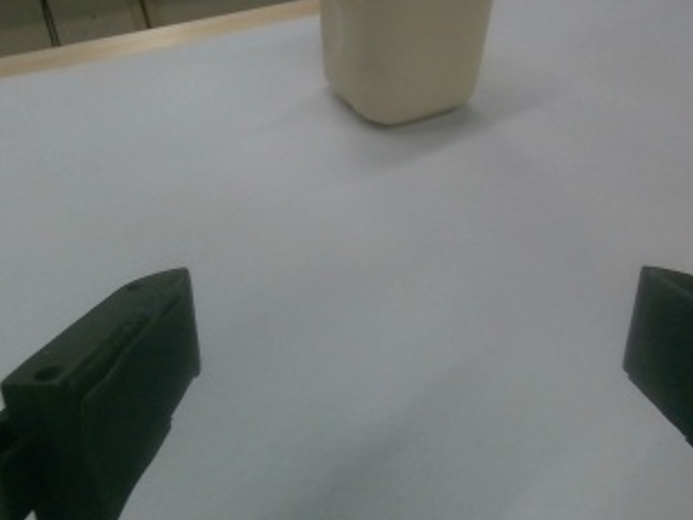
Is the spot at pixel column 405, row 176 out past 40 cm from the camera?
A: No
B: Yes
A: No
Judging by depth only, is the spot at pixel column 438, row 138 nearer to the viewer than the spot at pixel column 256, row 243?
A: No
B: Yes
A: No
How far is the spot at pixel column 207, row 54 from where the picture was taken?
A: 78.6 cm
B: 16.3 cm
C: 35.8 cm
C: 35.8 cm
